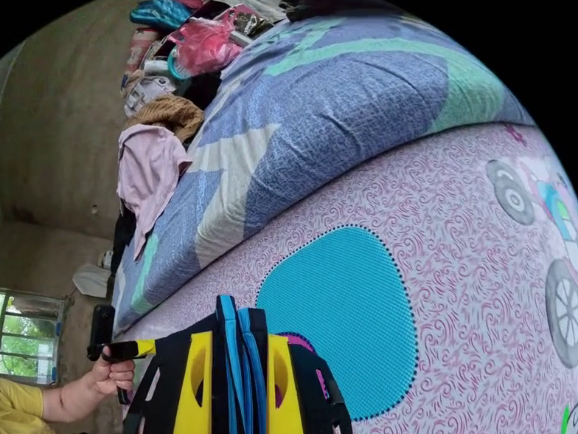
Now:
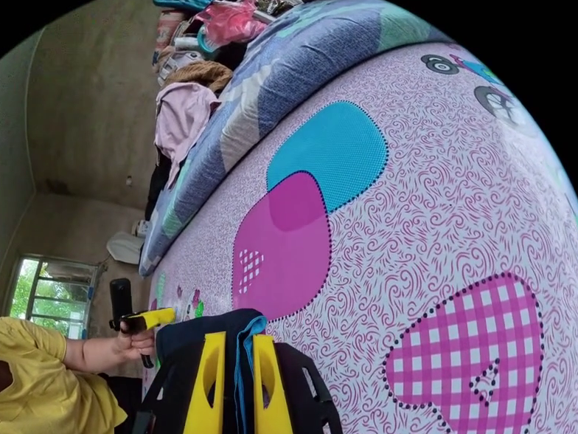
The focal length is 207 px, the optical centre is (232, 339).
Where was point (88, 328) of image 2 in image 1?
[57, 366]
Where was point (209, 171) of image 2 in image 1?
[181, 269]
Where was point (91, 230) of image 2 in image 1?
[56, 262]
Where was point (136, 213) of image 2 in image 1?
[101, 243]
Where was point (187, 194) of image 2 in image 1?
[157, 286]
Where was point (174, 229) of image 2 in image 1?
[143, 308]
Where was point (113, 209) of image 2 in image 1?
[79, 240]
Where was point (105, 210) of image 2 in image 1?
[70, 240]
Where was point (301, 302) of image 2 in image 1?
out of view
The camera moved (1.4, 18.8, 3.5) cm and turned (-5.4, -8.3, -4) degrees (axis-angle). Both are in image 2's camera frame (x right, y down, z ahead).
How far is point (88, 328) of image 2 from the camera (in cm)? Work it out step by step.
Match in image 1: (57, 366)
Lens distortion: too large to triangulate
Depth ≈ 368.1 cm
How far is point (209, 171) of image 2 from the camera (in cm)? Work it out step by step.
Match in image 1: (181, 269)
Lens distortion: too large to triangulate
Depth ≈ 37.8 cm
